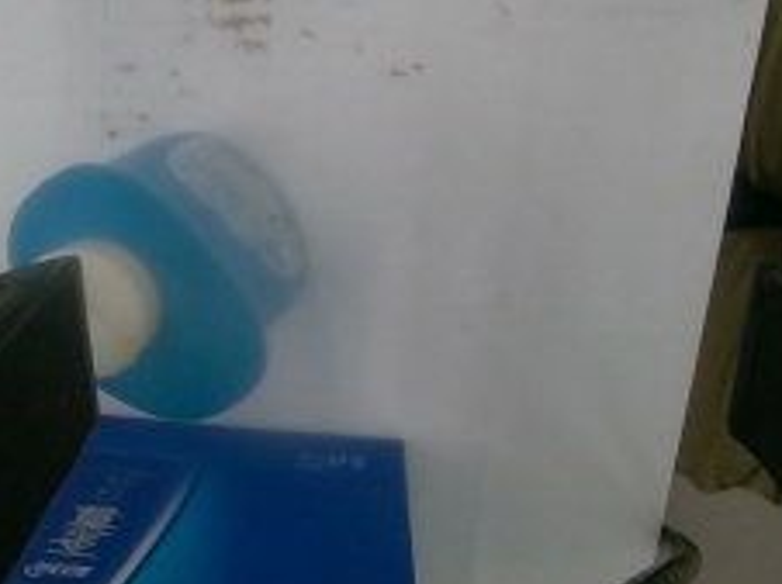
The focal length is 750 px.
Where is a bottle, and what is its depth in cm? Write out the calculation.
Pixel: (174, 226)
Opposite edges: (105, 168), (256, 383)
Size in pixels = √((256 - 105)² + (383 - 168)²) = 263 px
Actual size ≈ 7.7 cm
Depth = focal length × actual size / size in pixels = 750 × 7.7 / 263 = 22.0 cm
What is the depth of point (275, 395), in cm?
38.0
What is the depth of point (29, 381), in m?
0.08
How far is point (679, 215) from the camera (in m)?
0.35
